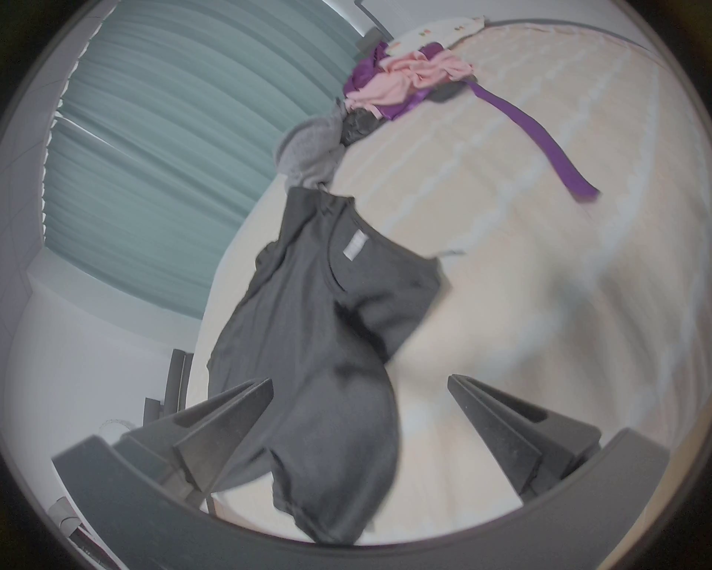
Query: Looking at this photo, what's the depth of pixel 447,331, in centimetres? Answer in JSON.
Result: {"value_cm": 11.1}
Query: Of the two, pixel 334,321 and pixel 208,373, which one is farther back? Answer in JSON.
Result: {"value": "pixel 208,373"}
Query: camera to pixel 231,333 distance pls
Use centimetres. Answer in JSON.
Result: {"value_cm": 38.8}
